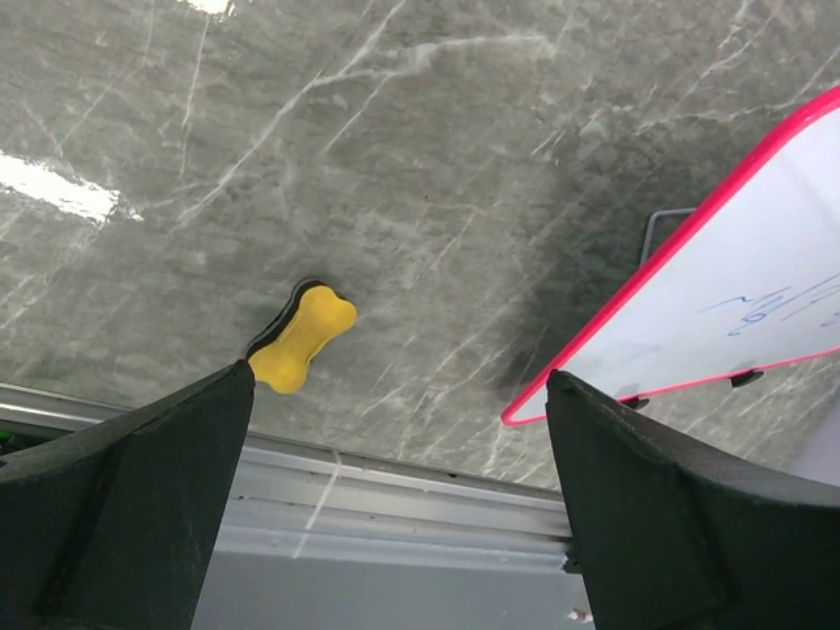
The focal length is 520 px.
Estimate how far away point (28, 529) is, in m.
0.07
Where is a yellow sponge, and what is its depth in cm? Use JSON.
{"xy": [316, 315], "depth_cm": 31.0}
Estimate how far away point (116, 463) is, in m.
0.08
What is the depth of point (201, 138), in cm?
26.6
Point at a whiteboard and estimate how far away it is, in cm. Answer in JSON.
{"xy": [736, 295], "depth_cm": 30.0}
